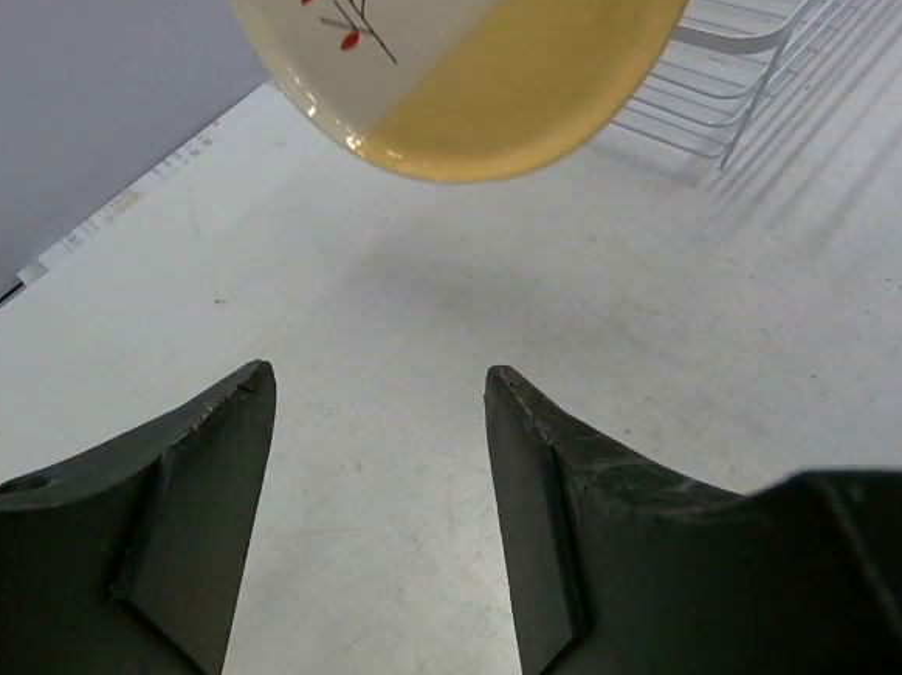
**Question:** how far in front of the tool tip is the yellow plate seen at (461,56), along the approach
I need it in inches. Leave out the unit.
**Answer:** 6.8

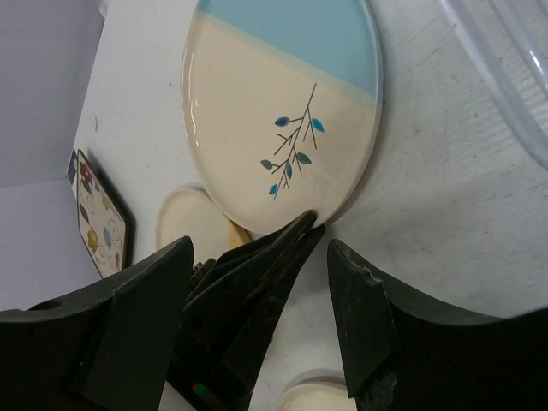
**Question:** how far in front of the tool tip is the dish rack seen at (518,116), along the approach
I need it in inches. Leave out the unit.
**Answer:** 1.9

